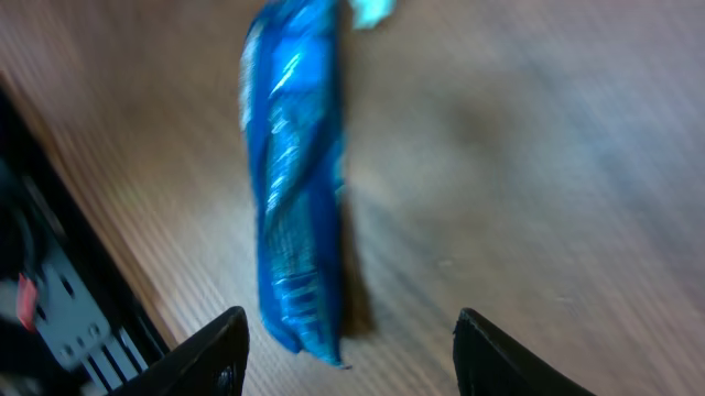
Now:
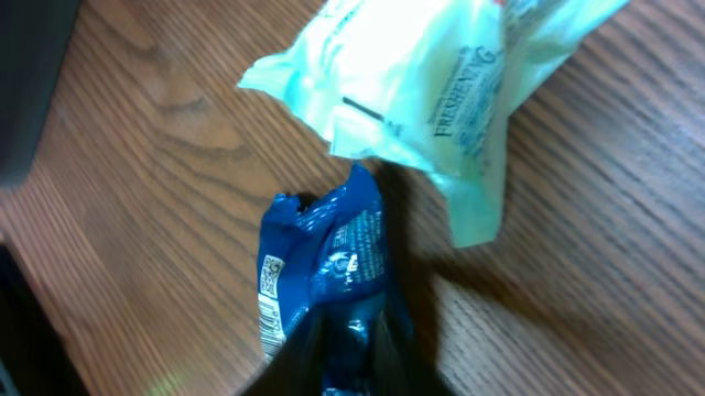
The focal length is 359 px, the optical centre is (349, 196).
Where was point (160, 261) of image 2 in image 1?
[149, 70]
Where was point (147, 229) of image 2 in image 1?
[140, 44]
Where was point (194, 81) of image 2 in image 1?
out of view
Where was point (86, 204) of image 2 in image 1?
[81, 21]
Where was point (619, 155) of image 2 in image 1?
out of view
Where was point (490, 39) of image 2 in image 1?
out of view
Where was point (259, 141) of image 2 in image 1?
out of view
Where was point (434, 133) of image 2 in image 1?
out of view
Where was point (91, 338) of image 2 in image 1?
[76, 139]
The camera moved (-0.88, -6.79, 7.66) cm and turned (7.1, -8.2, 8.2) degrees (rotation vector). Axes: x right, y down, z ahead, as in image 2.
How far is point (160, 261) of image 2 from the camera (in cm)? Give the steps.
In image 1: (149, 70)
Lens distortion: small
Without the rotation = (149, 70) rotated by (-7.1, 8.2, -8.2) degrees = (205, 148)
Parallax in y = 148 - 261 = -113 px
Pixels from centre = 148 - 196 = -48 px
Depth = (focal length · move down - pixels from centre · move ahead) / parallax = (359 · (-6.79) - (-48) · 7.66) / (-113) = (-2437.61 - (-367.68)) / (-113) = -2069.93 / (-113) = 18.3 cm
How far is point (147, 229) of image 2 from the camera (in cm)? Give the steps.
In image 1: (140, 44)
Lens distortion: small
Without the rotation = (140, 44) rotated by (-7.1, 8.2, -8.2) degrees = (196, 127)
Parallax in y = 127 - 229 = -102 px
Pixels from centre = 127 - 196 = -69 px
Depth = (focal length · move down - pixels from centre · move ahead) / parallax = (359 · (-6.79) - (-69) · 7.66) / (-102) = (-2437.61 - (-528.54)) / (-102) = -1909.07 / (-102) = 18.7 cm
